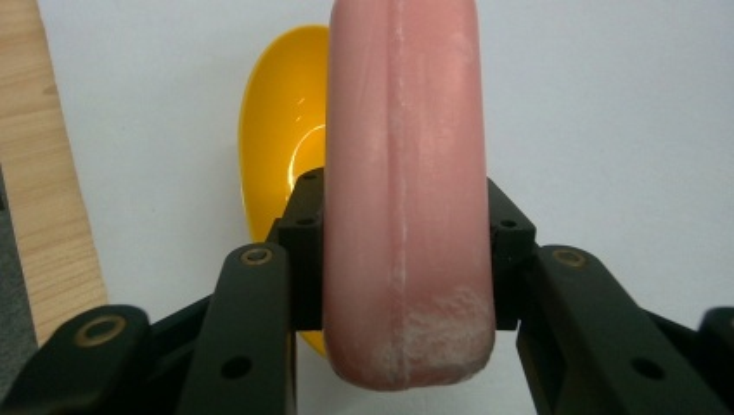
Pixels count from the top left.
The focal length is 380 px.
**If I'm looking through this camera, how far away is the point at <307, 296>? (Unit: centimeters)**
8.2 cm

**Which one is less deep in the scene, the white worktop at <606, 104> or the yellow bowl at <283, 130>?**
the yellow bowl

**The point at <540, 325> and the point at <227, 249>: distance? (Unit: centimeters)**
13.5 cm

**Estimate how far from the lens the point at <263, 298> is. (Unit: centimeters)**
6.5 cm

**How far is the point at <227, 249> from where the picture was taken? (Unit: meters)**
0.167 m

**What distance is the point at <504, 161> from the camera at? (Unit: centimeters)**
19.3 cm

